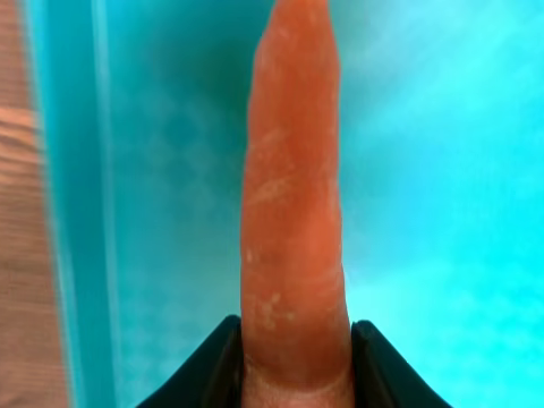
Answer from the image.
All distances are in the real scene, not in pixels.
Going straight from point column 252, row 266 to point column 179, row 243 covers 9.4 centimetres.
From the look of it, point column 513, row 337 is 17.3 centimetres from the camera.
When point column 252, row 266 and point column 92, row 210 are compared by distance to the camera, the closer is point column 252, row 266.
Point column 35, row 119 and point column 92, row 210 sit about 4.1 centimetres from each other.
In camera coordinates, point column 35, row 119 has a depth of 15.0 centimetres.
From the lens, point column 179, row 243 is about 16.6 centimetres away.
